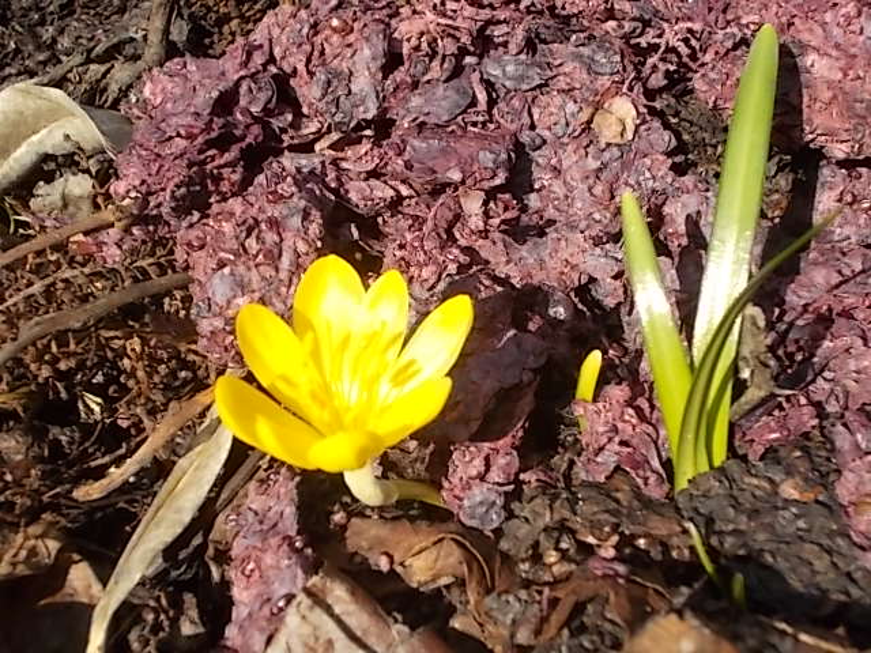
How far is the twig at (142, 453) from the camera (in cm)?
28.1
